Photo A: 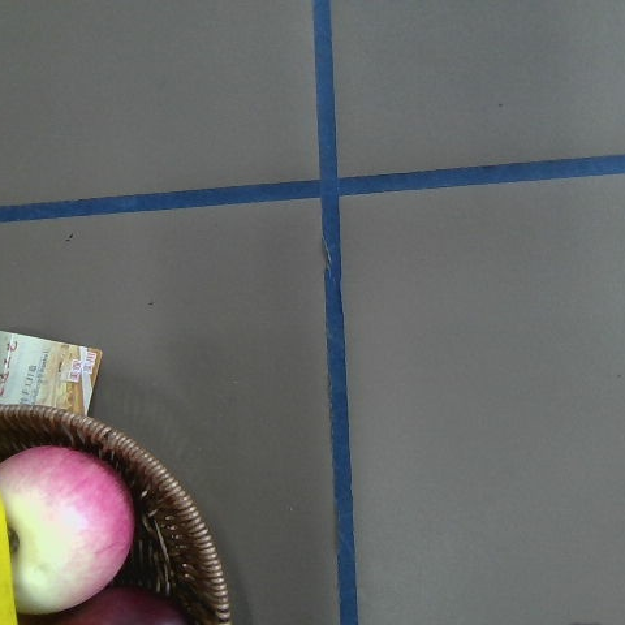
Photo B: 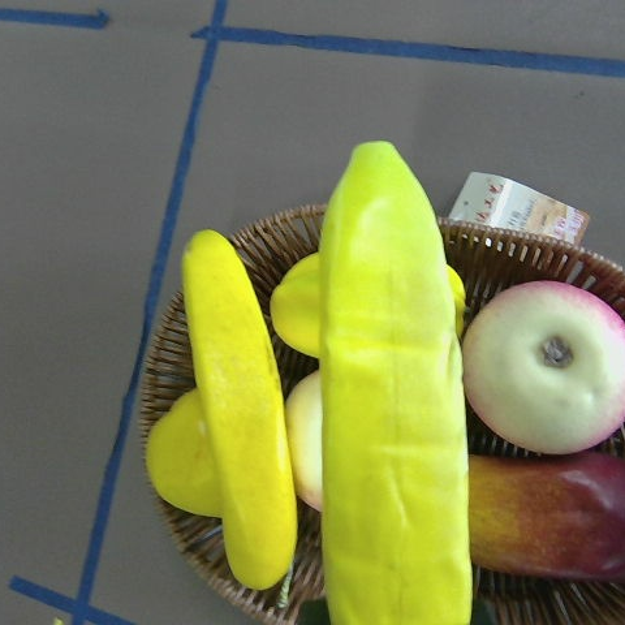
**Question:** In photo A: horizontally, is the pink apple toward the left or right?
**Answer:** left

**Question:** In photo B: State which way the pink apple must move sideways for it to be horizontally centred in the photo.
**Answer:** left

